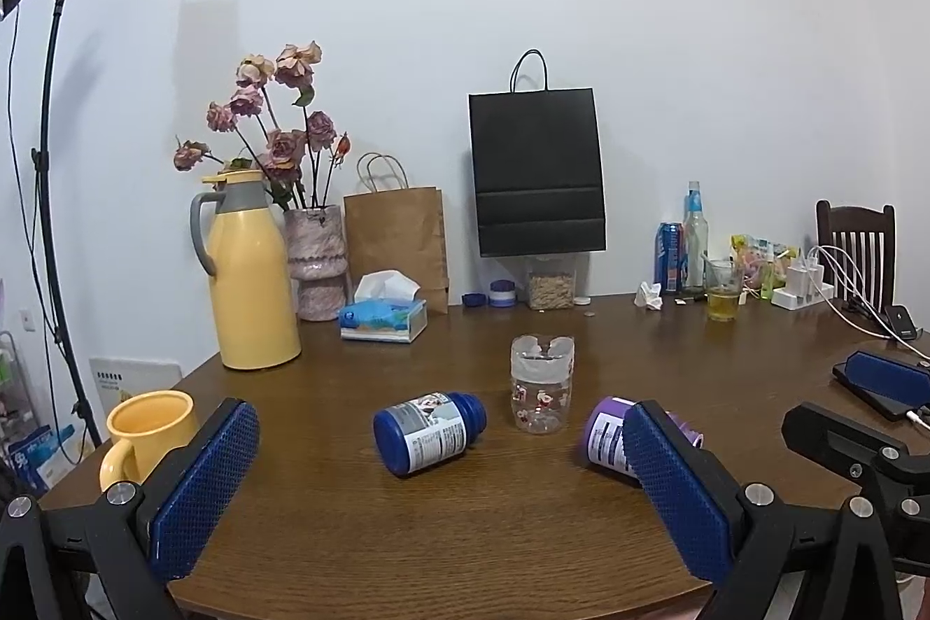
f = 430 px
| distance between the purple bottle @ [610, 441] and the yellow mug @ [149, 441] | 380 mm |
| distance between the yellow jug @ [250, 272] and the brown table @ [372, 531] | 433 mm |
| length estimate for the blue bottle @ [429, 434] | 103 mm |
